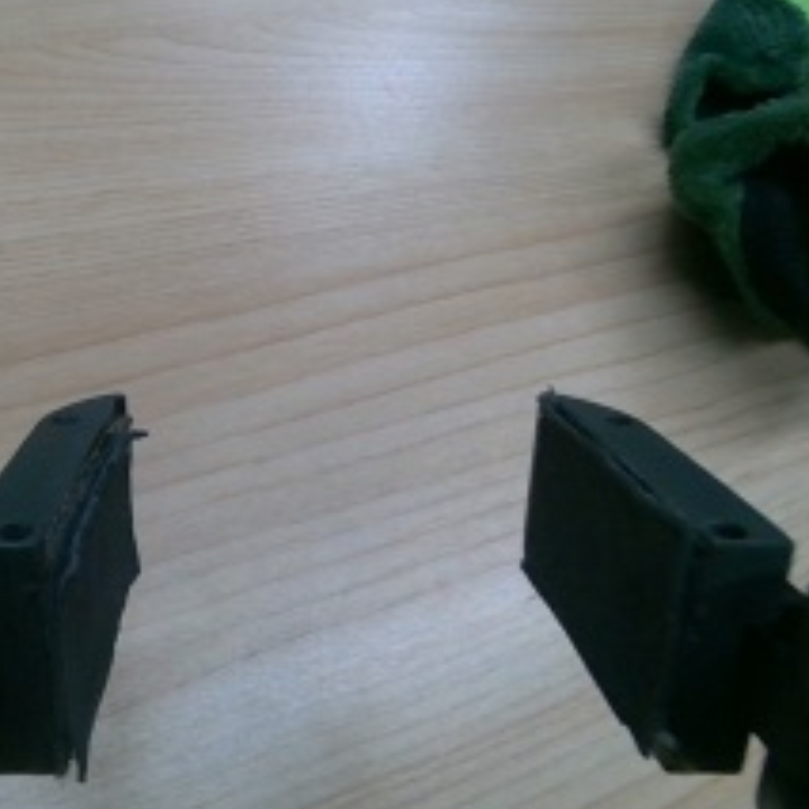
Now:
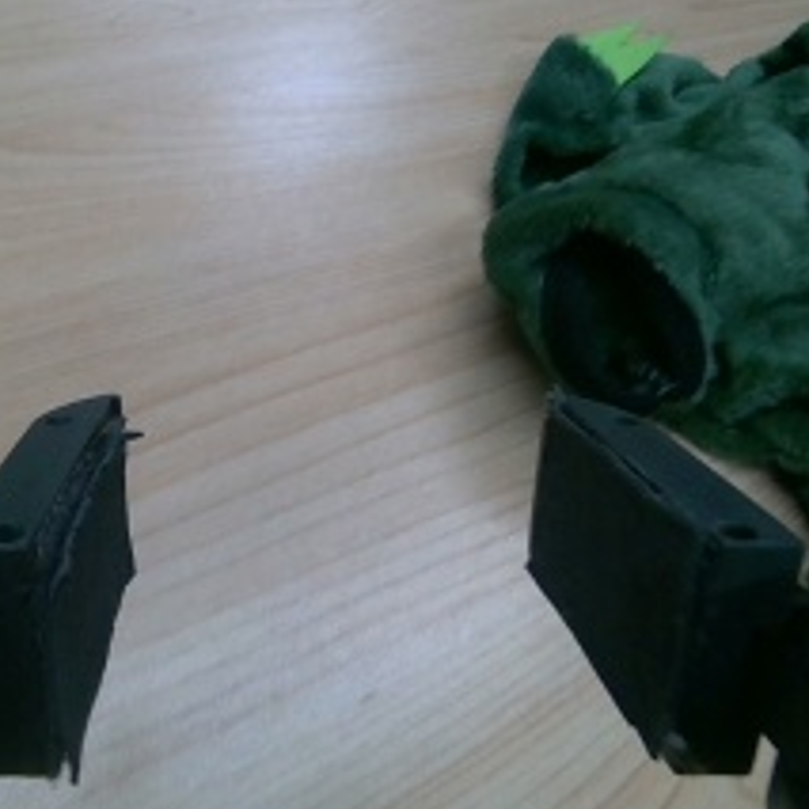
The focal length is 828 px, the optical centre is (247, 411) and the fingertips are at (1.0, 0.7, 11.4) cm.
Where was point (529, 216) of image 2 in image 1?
[729, 130]
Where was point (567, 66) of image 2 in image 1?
[751, 3]
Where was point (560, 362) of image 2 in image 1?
[757, 278]
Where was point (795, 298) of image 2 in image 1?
out of view
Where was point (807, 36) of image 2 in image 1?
out of view
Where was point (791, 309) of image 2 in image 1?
out of view
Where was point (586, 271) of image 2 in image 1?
[790, 189]
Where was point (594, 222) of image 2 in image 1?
[807, 133]
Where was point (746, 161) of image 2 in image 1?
out of view
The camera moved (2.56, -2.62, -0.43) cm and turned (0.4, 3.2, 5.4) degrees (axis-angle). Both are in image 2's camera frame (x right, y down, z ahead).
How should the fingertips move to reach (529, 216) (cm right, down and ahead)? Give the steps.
In image 1: (729, 130)
Lens distortion: small
Without the rotation = (729, 130) rotated by (-0.4, -3.2, -5.4) degrees = (641, 104)
Disparity in x = 641 − 529 = 112 px
Pixels from centre = 641 − 247 = 394 px
Depth = (focal length × move right − pixels from centre × move ahead) / disparity = (828 × 2.56 − 394 × (-0.43)) / 112 = (2119.68 − (-169.42)) / 112 = 2289.1 / 112 = 20.4 cm
Right of the camera = (x − centre x) × depth / focal length = (529 − 247) × 20.4 / 828 = 6.9 cm
Down from the camera = (y − centre y) × depth / focal length = (216 − 411) × 20.4 / 828 = -4.8 cm
From the fingertips = (right, down, depth) − fingertips = (6.9, -4.8, 20.4) − (1.0, 0.7, 11.4) = (5.9, -5.5, 9.0) cm
Would closing now pinch that exact spot? no
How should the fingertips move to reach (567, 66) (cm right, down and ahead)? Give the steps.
In image 1: (751, 3)
Lens distortion: small
Without the rotation = (751, 3) rotated by (-0.4, -3.2, -5.4) degrees = (650, -20)
Disparity in y = -20 − 66 = -86 px
Pixels from centre = -20 − 411 = -431 px
Depth = (focal length × move down − pixels from centre × move ahead) / disparity = (828 × (-2.62) − (-431) × (-0.43)) / (-86) = (-2169.36 − 185.33) / (-86) = -2354.69 / (-86) = 27.4 cm
Right of the camera = (x − centre x) × depth / focal length = (567 − 247) × 27.4 / 828 = 10.6 cm
Down from the camera = (y − centre y) × depth / focal length = (66 − 411) × 27.4 / 828 = -11.4 cm
From the fingertips = (right, down, depth) − fingertips = (10.6, -11.4, 27.4) − (1.0, 0.7, 11.4) = (9.6, -12.1, 16.0) cm
Would closing now pinch that exact spot? no
